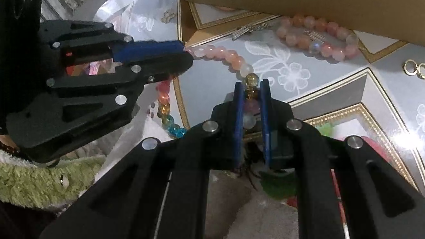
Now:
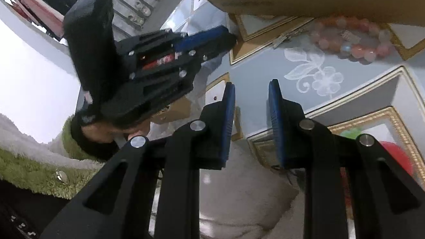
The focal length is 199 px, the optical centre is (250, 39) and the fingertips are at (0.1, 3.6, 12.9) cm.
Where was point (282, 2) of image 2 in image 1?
out of view
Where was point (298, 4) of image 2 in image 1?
[266, 0]
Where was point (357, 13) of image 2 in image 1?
[325, 16]
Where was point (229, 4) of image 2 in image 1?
out of view
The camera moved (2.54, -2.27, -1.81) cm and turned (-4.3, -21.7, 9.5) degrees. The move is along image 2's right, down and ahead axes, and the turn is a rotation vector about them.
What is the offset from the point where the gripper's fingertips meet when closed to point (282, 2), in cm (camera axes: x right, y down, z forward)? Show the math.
In image 1: out of view, so can't triangulate
Depth ≈ 16.6 cm
Right of the camera = (x - centre x) * depth / focal length = (282 - 250) * 16.6 / 199 = 2.7 cm
Down from the camera = (y - centre y) * depth / focal length = (2 - 39) * 16.6 / 199 = -3.1 cm
From the fingertips = (right, down, depth) - fingertips = (2.7, -3.1, 16.6) - (0.1, 3.6, 12.9) = (2.6, -6.7, 3.7) cm
Would closing now pinch that exact spot? no
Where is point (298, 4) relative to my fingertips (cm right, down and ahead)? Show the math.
In image 1: (266, 0)
Lens distortion: small
Without the rotation = (266, 0) rotated by (4.3, 21.7, -9.5) degrees = (340, -30)
Parallax in x = 340 - 298 = 42 px
Pixels from centre = 340 - 250 = 90 px
Depth = (focal length * move right - pixels from centre * move ahead) / parallax = (199 * 2.54 - 90 * (-1.81)) / 42 = (505.46 - (-162.9)) / 42 = 668.36 / 42 = 15.9 cm
Right of the camera ≈ 4.0 cm
Down from the camera ≈ -2.9 cm
From the fingertips = (right, down, depth) - fingertips = (4.0, -2.9, 15.9) - (0.1, 3.6, 12.9) = (3.9, -6.5, 3.0) cm
Would closing now pinch that exact spot? no
